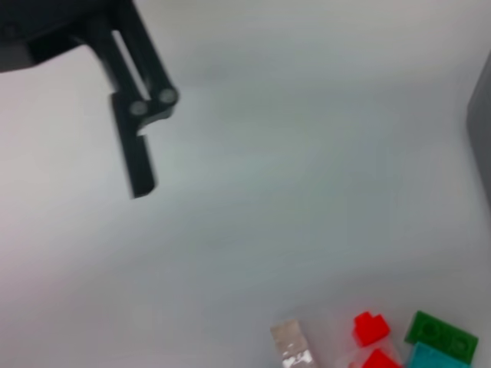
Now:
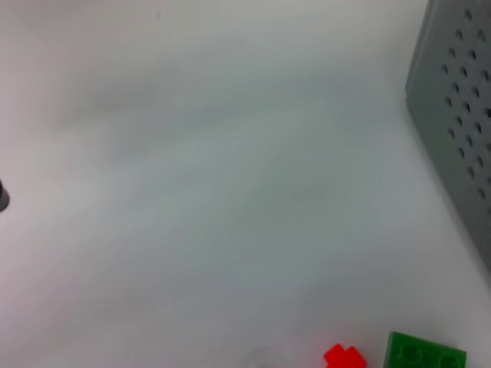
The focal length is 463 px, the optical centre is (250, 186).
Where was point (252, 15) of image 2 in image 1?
[338, 27]
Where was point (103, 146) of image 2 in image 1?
[197, 123]
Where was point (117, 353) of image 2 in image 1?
[188, 287]
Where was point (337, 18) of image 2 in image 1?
[415, 38]
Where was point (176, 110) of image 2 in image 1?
[261, 101]
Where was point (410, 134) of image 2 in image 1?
[464, 149]
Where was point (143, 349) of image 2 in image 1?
[208, 287]
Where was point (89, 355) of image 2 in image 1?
[166, 284]
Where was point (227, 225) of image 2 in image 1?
[290, 201]
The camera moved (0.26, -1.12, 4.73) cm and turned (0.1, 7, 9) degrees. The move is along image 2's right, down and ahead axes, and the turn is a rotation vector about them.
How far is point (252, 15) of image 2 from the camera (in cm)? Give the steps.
In image 1: (338, 27)
Lens distortion: small
Corrected for the turn = (338, 27) rotated by (-0.1, -7, -9) degrees = (255, 23)
Shift in y = 23 - 15 = 8 px, too small to triangulate
Estimated depth ~ 30.5 cm
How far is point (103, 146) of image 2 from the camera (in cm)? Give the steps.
In image 1: (197, 123)
Lens distortion: small
Corrected for the turn = (197, 123) rotated by (-0.1, -7, -9) degrees = (129, 136)
Shift in x = 129 - 103 = 26 px
Pixels from centre = 129 - 250 = -121 px
Depth = (focal length * move right - pixels from centre * move ahead) / shift = (463 * 0.26 - (-121) * 4.73) / 26 = (120.38 - (-572.33)) / 26 = 692.71 / 26 = 26.6 cm
